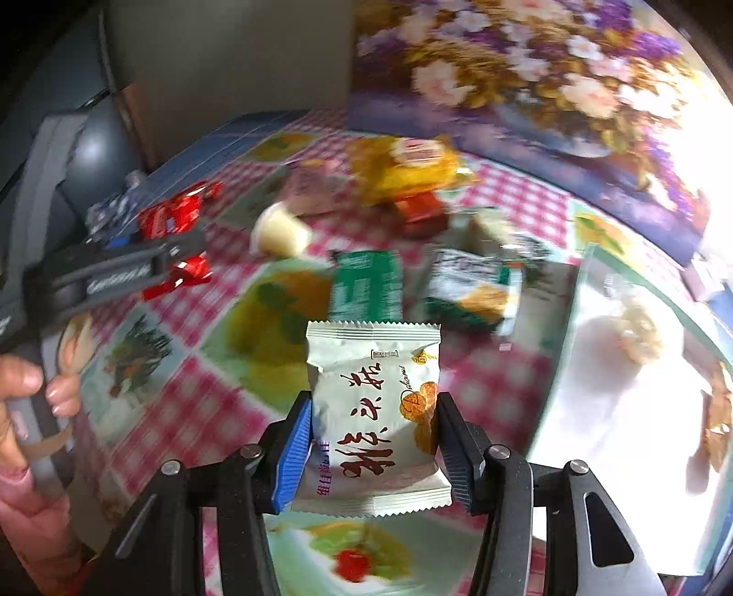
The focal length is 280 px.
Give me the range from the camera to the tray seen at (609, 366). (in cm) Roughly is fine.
16 centimetres.
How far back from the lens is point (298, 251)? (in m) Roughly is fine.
0.23 metres.
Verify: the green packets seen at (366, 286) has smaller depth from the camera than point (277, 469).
Nope.
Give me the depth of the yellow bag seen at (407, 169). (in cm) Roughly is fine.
20 centimetres.
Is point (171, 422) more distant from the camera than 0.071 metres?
Yep.
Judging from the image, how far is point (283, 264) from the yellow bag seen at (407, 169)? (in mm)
133 millimetres.
